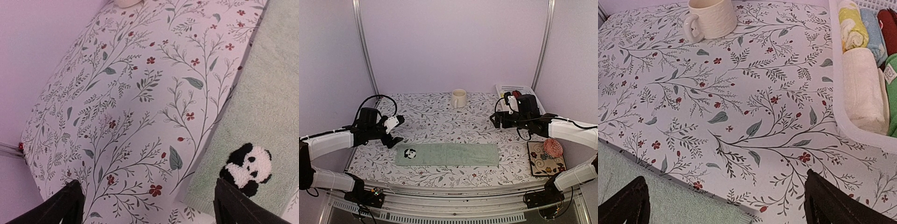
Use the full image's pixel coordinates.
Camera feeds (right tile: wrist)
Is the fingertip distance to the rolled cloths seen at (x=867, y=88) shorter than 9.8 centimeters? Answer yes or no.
no

